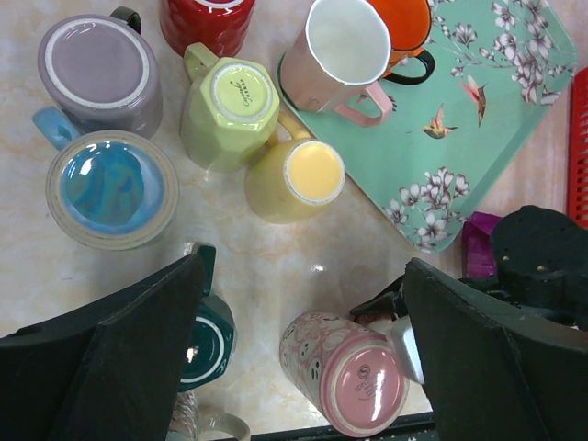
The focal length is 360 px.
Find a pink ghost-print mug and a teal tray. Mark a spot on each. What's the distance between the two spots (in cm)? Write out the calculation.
Pink ghost-print mug: pixel (337, 360), depth: about 27.7 cm
Teal tray: pixel (427, 178), depth: about 46.6 cm
Offset in the image plane: about 21.3 cm
Depth offset = 46.6 - 27.7 = 18.9 cm
Distance = sqrt(offset in the image plane^2 + depth offset^2) = sqrt(21.3^2 + 18.9^2) = 28.5 cm
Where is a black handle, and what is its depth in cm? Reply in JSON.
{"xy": [125, 14], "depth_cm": 30.0}
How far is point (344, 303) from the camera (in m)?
0.42
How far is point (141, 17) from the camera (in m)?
0.36
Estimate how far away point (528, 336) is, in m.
0.07
